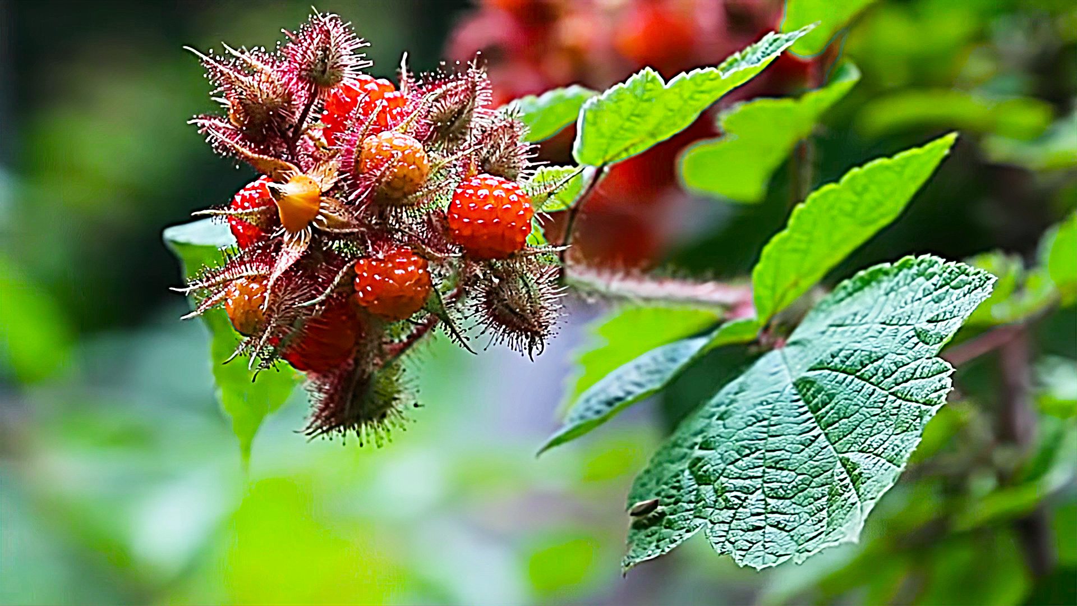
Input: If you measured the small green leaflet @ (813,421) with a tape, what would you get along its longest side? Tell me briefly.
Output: Taking its longest dimension, the small green leaflet @ (813,421) measures about 5.9 centimetres.
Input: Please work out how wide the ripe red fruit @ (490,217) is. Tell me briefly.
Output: Edge to edge, the ripe red fruit @ (490,217) spans 1.1 centimetres.
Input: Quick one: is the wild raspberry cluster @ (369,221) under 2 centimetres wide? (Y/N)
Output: N.
